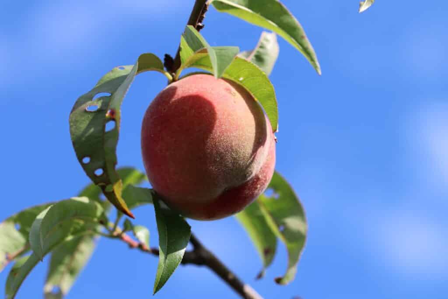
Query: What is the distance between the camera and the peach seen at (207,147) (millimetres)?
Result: 388 millimetres.
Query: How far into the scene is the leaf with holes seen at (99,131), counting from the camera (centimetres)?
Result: 37 centimetres.
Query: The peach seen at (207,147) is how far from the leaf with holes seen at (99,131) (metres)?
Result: 0.05 metres.
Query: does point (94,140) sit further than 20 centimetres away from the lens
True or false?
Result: True.
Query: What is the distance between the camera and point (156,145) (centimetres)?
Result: 40 centimetres.
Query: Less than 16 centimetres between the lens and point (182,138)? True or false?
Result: False.
